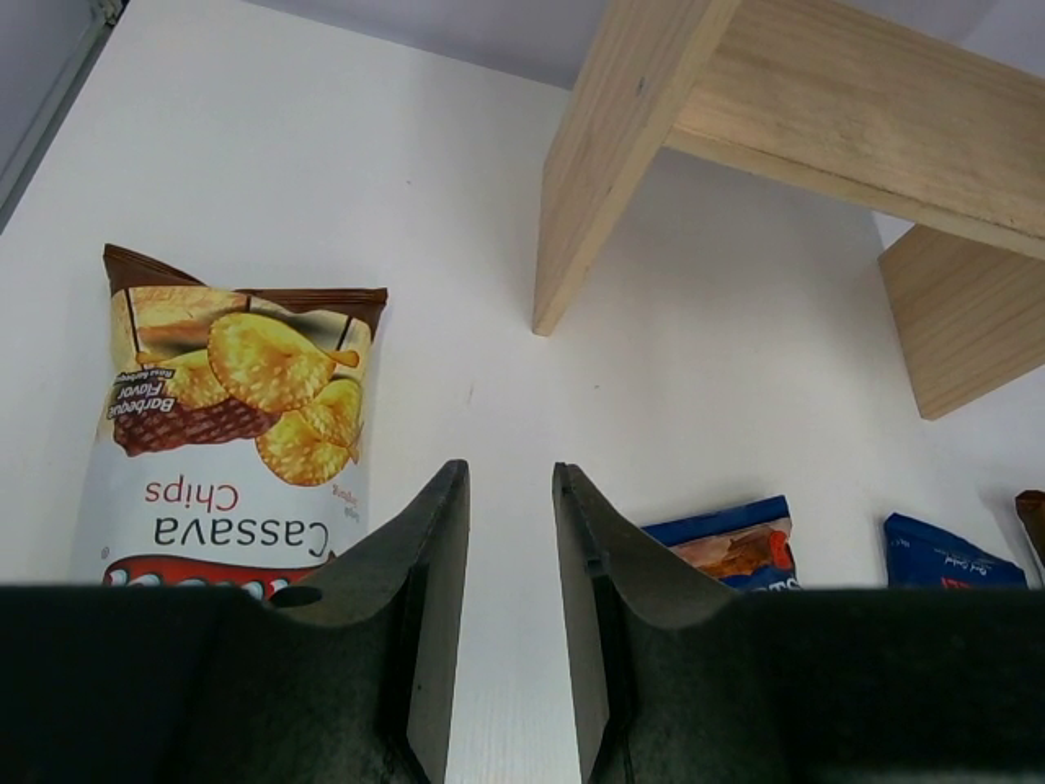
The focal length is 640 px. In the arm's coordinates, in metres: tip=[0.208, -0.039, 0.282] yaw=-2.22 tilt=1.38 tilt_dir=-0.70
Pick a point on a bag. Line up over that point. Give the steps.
Bag: pixel (226, 477)
Where the gripper would land: (398, 643)
Offset right in the picture: about -0.103 m
Offset up in the picture: about 0.064 m
Picture right, in the arm's axes = (cos(yaw), sin(yaw)) = (cos(-2.22), sin(-2.22)) = (-0.605, -0.797)
Picture up, in the arm's axes = (-sin(yaw), cos(yaw)) = (0.797, -0.605)
Move = offset right * picture right + offset up * picture up = -0.103 * (-0.605, -0.797) + 0.064 * (0.797, -0.605) = (0.113, 0.043) m
New position = tip + move = (0.208, -0.039) + (0.113, 0.043) = (0.321, 0.004) m
Distance to move = sqrt(0.113^2 + 0.043^2) = 0.121 m
Already lined up (within 0.02 m)? 0.121 >= 0.02, so no
